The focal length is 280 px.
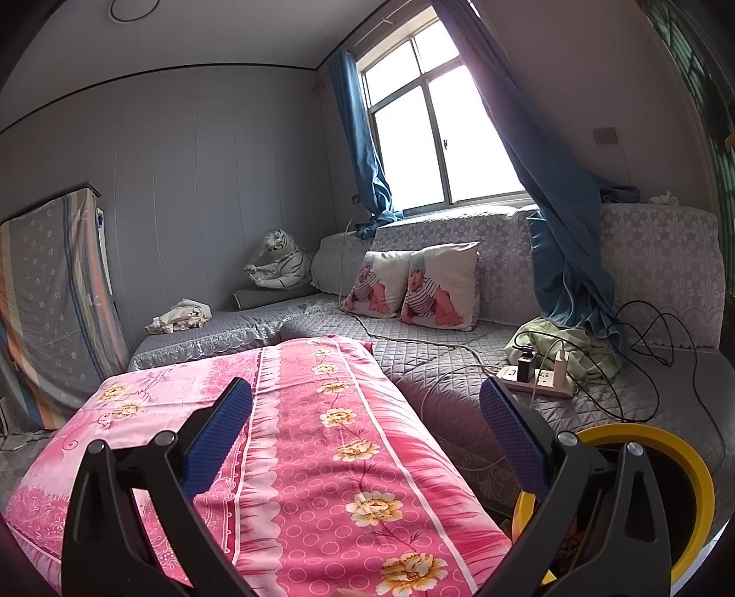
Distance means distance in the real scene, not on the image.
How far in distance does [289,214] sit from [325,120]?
1174mm

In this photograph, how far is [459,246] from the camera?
1155 millimetres

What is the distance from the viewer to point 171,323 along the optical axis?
5.302 feet

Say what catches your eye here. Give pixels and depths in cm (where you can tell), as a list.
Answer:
- white power strip (543, 385): 51.4 cm
- yellow-rimmed bin (689, 487)
- crumpled green cloth (593, 355): 54.2 cm
- pink floral cloth (322, 441): 32.2 cm
- grey quilted sofa (460, 368): 69.8 cm

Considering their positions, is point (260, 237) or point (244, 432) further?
point (260, 237)

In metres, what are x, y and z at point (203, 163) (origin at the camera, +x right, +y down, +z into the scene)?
(-1.477, -1.219, 2.028)

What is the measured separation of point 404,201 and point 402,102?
0.88 meters

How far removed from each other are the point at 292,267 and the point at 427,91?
182.8cm

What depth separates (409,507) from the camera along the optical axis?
0.665 ft

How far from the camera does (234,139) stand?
2159mm

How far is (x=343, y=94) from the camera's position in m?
1.96

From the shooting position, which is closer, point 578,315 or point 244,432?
point 244,432

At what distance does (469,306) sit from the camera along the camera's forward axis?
1.09 m

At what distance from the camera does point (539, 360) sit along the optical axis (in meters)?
0.60

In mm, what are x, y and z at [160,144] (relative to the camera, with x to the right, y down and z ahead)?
(-1867, -1393, 1748)

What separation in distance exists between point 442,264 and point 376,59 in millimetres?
2223

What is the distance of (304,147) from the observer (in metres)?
2.58
